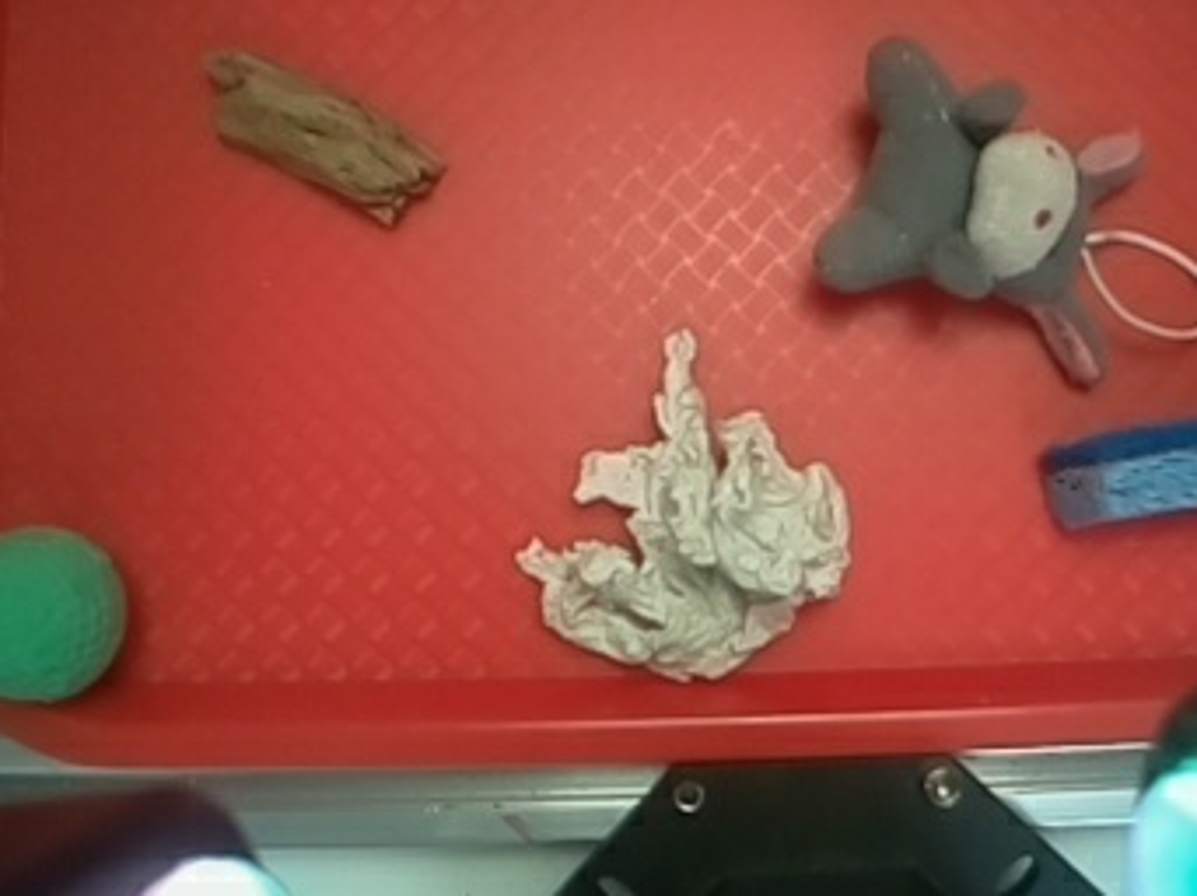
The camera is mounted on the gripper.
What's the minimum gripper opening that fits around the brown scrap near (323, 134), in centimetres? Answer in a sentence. Edge to edge, the brown scrap near (323, 134) spans 2.4 centimetres.
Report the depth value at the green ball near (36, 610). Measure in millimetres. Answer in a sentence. The z-distance from the camera to the green ball near (36, 610) is 250 millimetres.
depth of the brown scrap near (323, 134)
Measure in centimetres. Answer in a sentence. The camera sees the brown scrap near (323, 134) at a depth of 27.6 centimetres.
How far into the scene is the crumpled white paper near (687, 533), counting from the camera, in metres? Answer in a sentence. Relative to the camera, the crumpled white paper near (687, 533) sits at a depth of 0.267 metres.
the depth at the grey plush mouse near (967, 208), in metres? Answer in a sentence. In camera coordinates, the grey plush mouse near (967, 208) has a depth of 0.255 metres.
